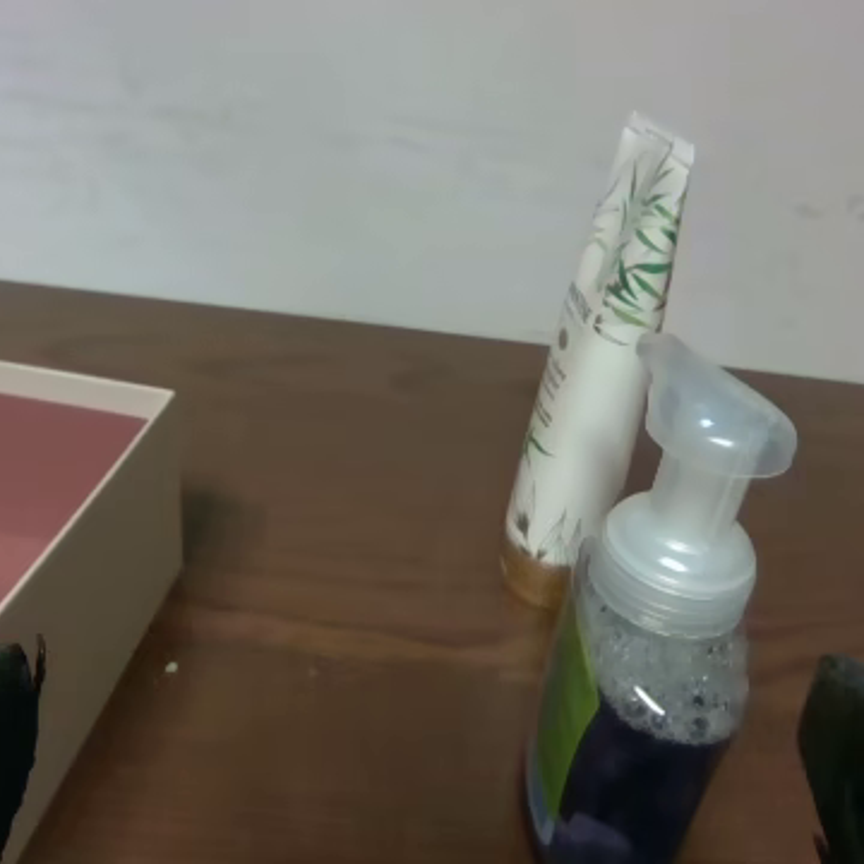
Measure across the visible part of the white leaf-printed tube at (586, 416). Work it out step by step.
Actual size ≈ 20.4 cm
Edge pixels: (534, 604), (665, 132)
Size in pixels = √((665 - 534)² + (604 - 132)²) = 490 px
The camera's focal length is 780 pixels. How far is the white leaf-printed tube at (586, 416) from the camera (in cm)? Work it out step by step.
Distance from the camera = focal length · actual size / size in pixels = 780 · 20.4 / 490 = 32.5 cm
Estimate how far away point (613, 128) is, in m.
0.526
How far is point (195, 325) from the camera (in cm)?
57.5
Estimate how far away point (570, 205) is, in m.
0.554
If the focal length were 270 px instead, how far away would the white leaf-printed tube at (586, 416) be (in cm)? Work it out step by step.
Distance from the camera = focal length · actual size / size in pixels = 270 · 20.4 / 490 = 11.2 cm
